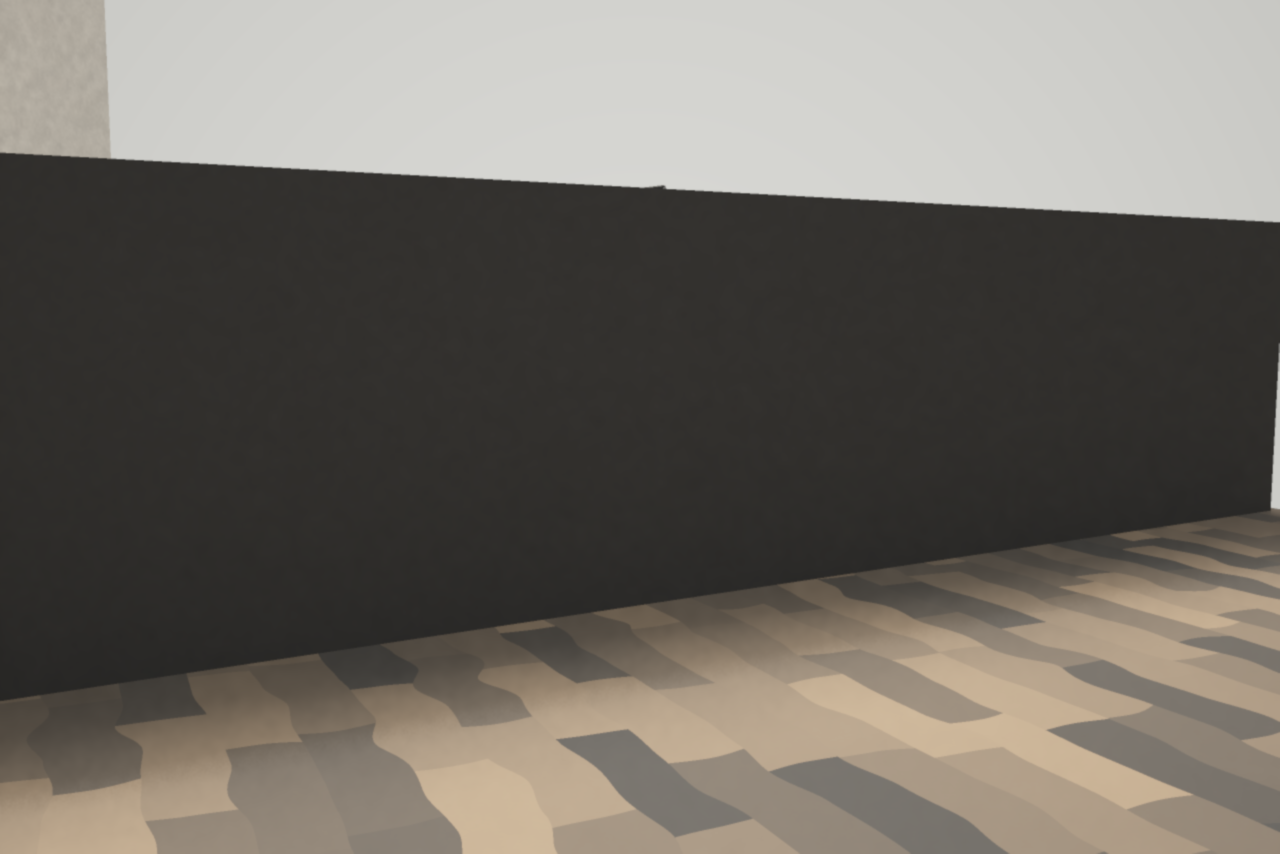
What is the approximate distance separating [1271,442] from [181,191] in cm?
44.3

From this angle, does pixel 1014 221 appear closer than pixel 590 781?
No

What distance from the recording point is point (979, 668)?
305mm

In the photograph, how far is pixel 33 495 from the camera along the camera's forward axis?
0.916ft

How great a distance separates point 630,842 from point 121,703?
133 mm

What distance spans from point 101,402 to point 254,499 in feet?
0.14

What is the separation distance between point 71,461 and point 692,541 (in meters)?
0.17

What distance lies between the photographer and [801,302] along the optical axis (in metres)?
0.39

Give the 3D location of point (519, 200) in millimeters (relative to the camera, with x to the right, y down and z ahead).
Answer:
(-32, -60, 335)

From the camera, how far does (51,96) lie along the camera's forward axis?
209.26 inches

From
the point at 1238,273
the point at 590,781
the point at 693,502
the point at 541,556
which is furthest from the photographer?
the point at 1238,273

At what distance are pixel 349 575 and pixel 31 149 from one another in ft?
18.36

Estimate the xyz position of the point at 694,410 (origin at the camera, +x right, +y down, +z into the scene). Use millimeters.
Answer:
(16, -5, 371)

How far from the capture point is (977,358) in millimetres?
431

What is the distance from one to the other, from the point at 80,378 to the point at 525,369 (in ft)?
0.36

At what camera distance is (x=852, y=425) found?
1.324 ft

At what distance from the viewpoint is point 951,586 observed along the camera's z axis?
0.39 metres

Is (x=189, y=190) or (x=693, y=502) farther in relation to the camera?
(x=693, y=502)

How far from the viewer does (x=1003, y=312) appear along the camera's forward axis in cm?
43.5

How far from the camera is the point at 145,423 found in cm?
29.0

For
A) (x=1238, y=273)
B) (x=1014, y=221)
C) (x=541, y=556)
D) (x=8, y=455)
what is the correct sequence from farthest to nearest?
(x=1238, y=273) → (x=1014, y=221) → (x=541, y=556) → (x=8, y=455)

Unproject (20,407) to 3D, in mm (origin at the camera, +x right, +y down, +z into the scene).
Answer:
(-136, -4, 276)
